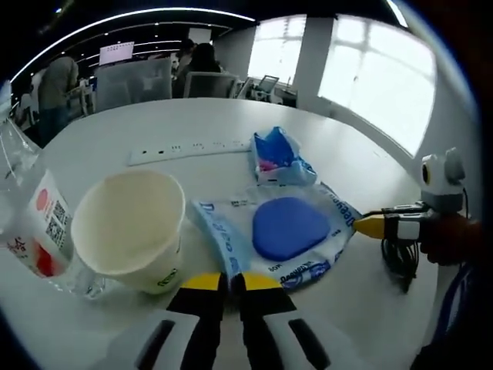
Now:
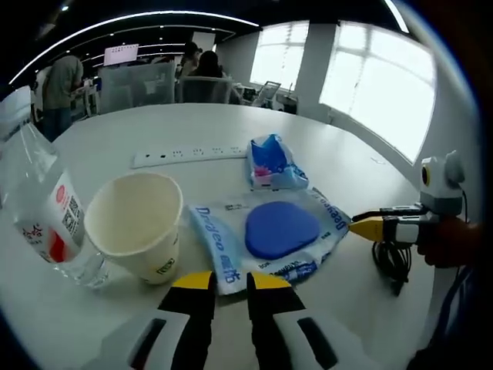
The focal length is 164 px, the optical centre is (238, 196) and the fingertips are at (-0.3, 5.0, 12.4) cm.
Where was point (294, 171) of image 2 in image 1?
[301, 165]
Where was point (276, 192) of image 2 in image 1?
[284, 187]
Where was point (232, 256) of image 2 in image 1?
[240, 258]
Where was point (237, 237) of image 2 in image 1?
[245, 236]
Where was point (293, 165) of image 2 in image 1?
[300, 158]
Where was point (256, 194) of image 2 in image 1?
[263, 190]
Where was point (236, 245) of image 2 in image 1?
[244, 246]
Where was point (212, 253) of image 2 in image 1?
[222, 253]
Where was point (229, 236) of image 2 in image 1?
[236, 235]
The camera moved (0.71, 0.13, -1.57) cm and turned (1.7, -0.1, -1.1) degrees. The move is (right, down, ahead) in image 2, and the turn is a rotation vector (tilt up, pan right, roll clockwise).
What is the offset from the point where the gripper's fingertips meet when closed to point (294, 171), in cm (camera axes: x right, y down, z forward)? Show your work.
In image 1: (301, 165)
Lens distortion: small
Corrected for the turn = (301, 165) rotated by (-1.7, 0.1, 1.1) degrees = (302, 171)
Parallax in x = 302 - 294 = 8 px, too small to triangulate
Depth ≈ 25.3 cm
Right of the camera ≈ 9.1 cm
Down from the camera ≈ -4.0 cm
Offset = (right, down, depth) - fingertips = (9.1, -4.0, 25.3) - (-0.3, 5.0, 12.4) = (9.4, -9.0, 12.9) cm
Between the fingers? no
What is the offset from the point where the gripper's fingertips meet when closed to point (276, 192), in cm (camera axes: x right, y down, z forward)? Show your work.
In image 1: (284, 187)
Lens distortion: small
Corrected for the turn = (284, 187) rotated by (-1.7, 0.1, 1.1) degrees = (284, 193)
Parallax in x = 284 - 276 = 8 px, too small to triangulate
Depth ≈ 23.9 cm
Right of the camera ≈ 5.8 cm
Down from the camera ≈ -0.6 cm
Offset = (right, down, depth) - fingertips = (5.8, -0.6, 23.9) - (-0.3, 5.0, 12.4) = (6.1, -5.6, 11.5) cm
Between the fingers? no
